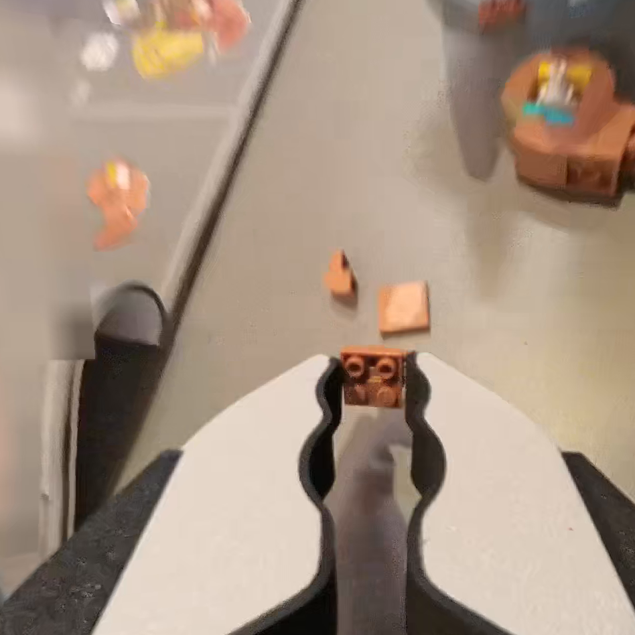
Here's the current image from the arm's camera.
<question>Distance of the small brown studded brick at (373,378) from the lens in centimetres?</question>
<answer>13.7 cm</answer>
<question>camera to the flat brown tile at (404,309) distance pls
[centimetres]</question>
<answer>17.0 cm</answer>
<question>Compare the depth of the grey board at (262,69) and the partly built round brown model at (575,128). Which is farther?</question>
<answer>the grey board</answer>
<question>What distance is point (480,146) from the camera at in centimetres?</question>
<answer>19.1 cm</answer>
<question>What depth does the camera see point (529,221) at in centimetres?</question>
<answer>17.1 cm</answer>
<question>If you measured from the camera, would point (416,171) or point (252,589) be closer?</question>
<answer>point (252,589)</answer>
<question>So how far away from us is point (251,419) in this picture in centimetres?</question>
<answer>10.2 cm</answer>
